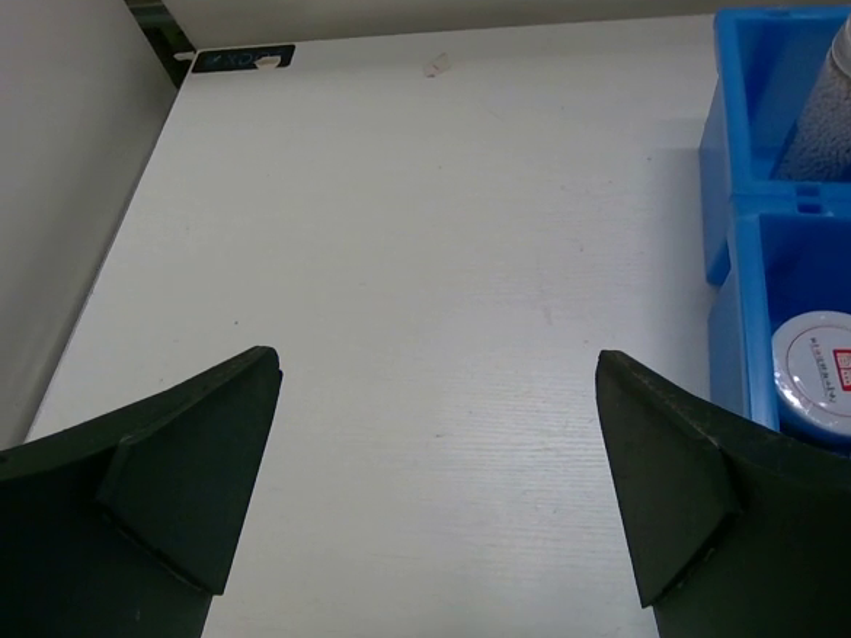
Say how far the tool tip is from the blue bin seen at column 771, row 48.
Roughly 356 millimetres
